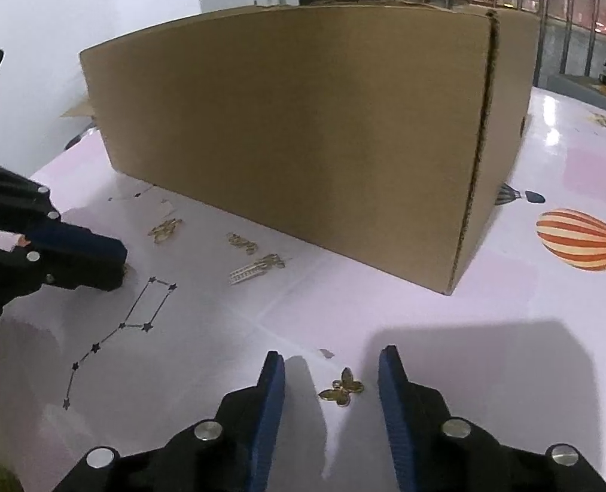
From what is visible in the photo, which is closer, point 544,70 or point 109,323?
point 109,323

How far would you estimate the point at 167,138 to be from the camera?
0.680 feet

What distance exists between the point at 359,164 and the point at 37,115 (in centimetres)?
164.5

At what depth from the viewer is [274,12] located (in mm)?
113

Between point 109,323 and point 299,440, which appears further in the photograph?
point 109,323

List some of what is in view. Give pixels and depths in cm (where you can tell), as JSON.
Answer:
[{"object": "printed orange striped balloon", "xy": [588, 239], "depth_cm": 16.7}, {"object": "short chain", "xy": [242, 242]}, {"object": "bar-shaped clip", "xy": [254, 269], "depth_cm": 17.5}, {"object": "large cardboard box", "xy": [310, 134], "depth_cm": 14.1}, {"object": "gold butterfly charm", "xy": [343, 387], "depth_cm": 12.3}, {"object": "pale pink bench", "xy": [603, 355], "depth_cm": 11.2}]

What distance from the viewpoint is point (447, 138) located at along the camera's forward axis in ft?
0.352

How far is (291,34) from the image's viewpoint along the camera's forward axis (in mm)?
116

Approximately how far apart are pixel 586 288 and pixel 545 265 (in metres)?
0.026

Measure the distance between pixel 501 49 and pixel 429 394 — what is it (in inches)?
4.08

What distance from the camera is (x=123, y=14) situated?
129.8 cm

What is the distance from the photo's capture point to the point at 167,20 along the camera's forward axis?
3.959ft

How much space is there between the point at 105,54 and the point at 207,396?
0.220 m

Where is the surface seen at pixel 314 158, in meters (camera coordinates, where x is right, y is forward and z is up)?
(0.005, 0.147, 0.036)

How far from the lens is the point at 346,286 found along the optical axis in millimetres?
161

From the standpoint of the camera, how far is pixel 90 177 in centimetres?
29.8

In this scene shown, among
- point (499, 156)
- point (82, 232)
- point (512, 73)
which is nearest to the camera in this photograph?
point (512, 73)

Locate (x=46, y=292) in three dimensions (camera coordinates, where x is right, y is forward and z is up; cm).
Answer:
(-15.6, 18.1, -2.4)
